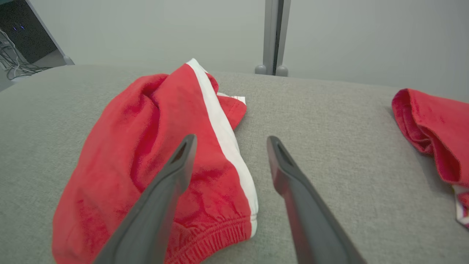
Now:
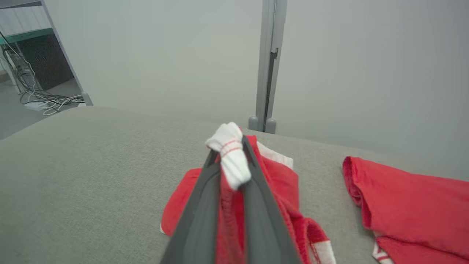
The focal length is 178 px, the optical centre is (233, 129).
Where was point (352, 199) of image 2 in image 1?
[412, 145]
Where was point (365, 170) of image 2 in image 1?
[430, 106]
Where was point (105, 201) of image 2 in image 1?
[73, 168]
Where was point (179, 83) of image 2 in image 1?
[168, 31]
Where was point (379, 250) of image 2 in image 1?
[466, 213]
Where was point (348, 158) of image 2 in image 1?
[403, 92]
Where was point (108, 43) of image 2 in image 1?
out of view
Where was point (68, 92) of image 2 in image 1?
[55, 62]
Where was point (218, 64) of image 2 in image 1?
out of view
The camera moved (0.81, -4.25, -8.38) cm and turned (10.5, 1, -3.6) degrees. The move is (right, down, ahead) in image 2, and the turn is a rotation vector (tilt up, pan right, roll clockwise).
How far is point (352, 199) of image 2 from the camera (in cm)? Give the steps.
Same point in image 1: (412, 145)
Lens distortion: too large to triangulate
Estimated depth ≈ 26.4 cm
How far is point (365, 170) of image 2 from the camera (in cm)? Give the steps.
Same point in image 1: (430, 106)
Lens distortion: too large to triangulate
Estimated depth ≈ 27.5 cm
